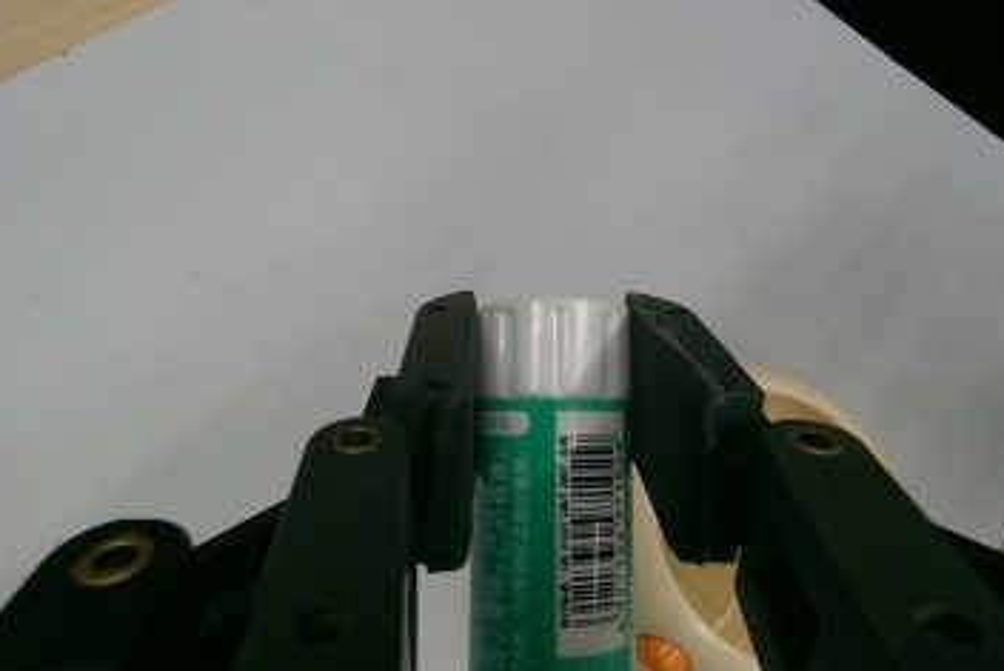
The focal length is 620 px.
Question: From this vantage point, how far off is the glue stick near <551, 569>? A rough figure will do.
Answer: 8 cm

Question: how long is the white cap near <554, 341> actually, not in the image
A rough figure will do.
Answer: 2 cm

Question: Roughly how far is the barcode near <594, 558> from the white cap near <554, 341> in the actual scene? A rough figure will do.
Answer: 3 cm

